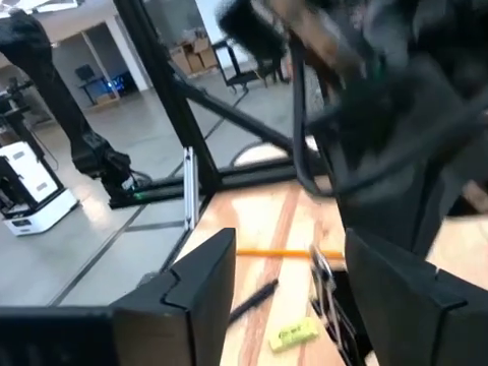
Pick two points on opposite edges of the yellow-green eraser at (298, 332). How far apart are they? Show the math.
Real size ≈ 5.1 cm
Endpoints: (269, 345), (315, 325)
Size in the image = √((315 - 269)² + (345 - 325)²) = 50 px
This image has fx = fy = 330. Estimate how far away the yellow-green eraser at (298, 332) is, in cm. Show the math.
Distance = focal length · real size / size in the image = 330 · 5.1 / 50 = 33.7 cm
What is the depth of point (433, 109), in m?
0.118
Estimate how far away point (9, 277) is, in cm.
243.3
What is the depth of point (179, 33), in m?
5.092
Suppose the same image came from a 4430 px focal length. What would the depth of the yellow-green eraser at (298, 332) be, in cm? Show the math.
Distance = focal length · real size / size in the image = 4430 · 5.1 / 50 = 451.9 cm
